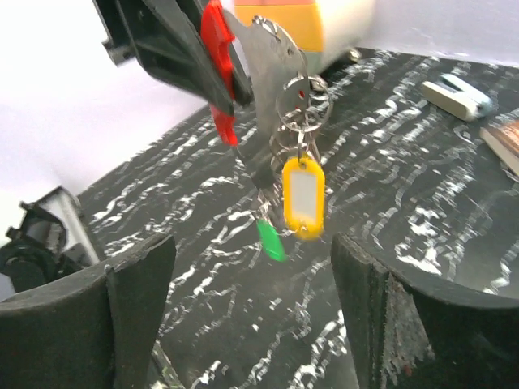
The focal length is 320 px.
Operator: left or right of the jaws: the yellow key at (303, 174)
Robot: right
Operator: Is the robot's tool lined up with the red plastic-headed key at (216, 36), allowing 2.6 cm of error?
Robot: no
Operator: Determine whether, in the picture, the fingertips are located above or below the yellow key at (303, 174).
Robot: below
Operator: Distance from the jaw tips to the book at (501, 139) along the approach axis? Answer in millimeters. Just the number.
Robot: 238
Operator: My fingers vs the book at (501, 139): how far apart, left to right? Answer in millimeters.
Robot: right by 333
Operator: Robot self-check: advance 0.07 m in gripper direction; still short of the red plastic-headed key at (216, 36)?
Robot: yes
